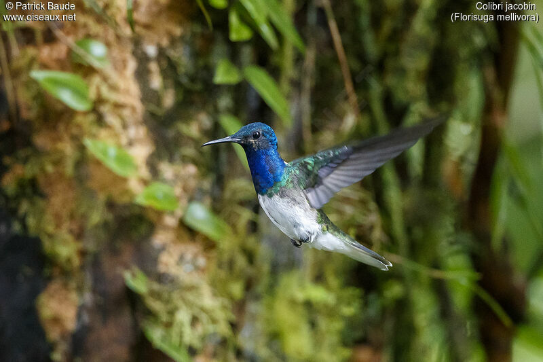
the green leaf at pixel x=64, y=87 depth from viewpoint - 466 mm
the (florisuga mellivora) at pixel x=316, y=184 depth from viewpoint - 349 mm
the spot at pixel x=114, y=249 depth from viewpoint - 511 mm
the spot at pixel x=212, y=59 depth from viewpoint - 533 mm
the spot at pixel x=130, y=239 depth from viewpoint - 515 mm
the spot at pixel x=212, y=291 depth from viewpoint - 545 mm
